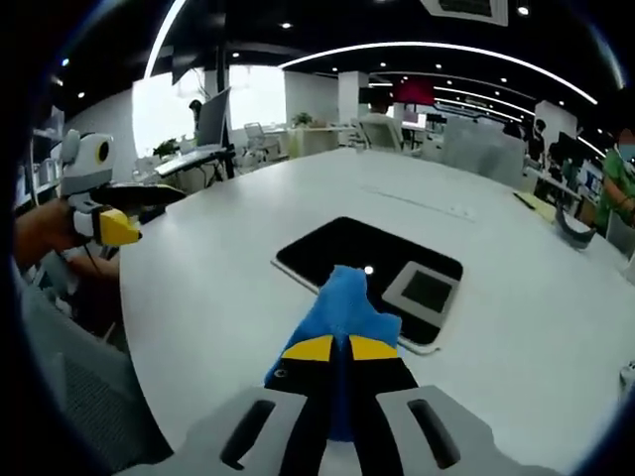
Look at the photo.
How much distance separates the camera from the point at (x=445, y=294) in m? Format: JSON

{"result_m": 0.22}

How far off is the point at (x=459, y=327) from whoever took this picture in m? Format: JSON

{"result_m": 0.18}

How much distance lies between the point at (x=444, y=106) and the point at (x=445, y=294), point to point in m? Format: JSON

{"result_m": 7.18}

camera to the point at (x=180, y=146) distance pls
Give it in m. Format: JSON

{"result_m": 1.89}

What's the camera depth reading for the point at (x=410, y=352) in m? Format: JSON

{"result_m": 0.17}

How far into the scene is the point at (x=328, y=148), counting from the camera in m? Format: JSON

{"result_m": 3.85}

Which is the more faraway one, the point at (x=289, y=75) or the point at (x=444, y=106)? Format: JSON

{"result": "point at (x=444, y=106)"}

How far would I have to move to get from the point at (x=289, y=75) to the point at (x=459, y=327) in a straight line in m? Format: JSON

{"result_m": 6.07}

